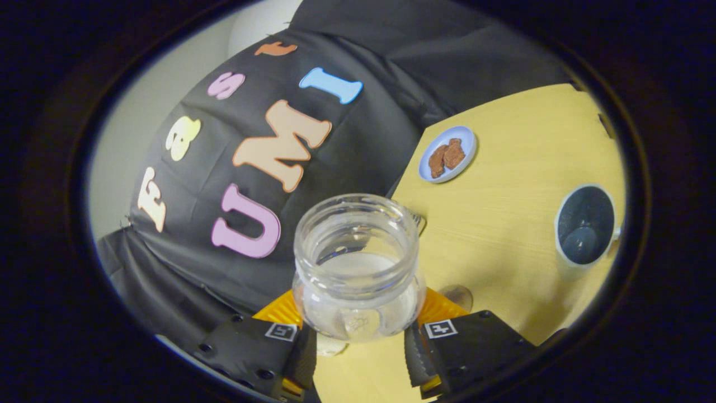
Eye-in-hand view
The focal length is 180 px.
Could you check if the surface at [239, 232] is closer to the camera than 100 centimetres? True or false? true
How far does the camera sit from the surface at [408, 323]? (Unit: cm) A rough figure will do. ~8 centimetres
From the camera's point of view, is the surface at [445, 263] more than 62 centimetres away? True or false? false
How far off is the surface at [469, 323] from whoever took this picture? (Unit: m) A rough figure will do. ~0.06 metres
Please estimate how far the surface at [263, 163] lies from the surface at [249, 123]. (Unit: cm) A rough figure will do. ~25 centimetres
